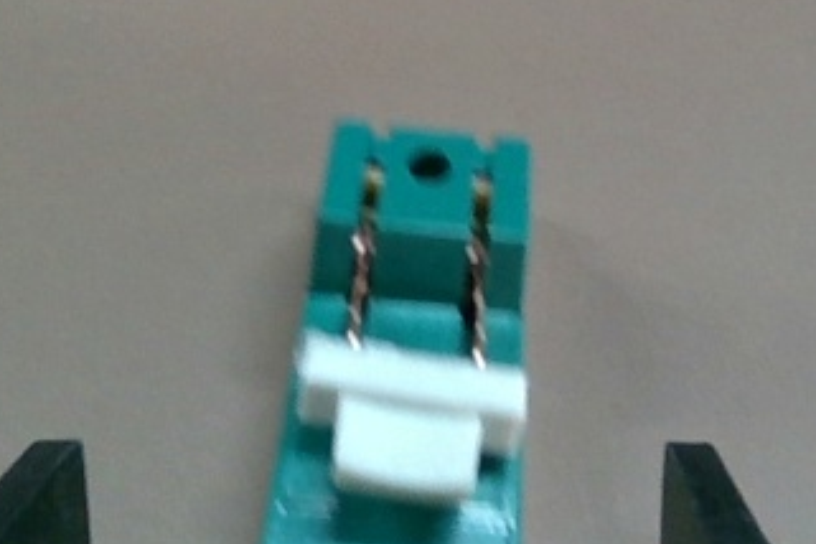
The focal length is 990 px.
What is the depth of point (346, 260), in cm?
18.7
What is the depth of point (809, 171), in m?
0.268
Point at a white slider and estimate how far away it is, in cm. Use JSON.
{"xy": [413, 418], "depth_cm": 16.0}
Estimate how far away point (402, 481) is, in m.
0.154
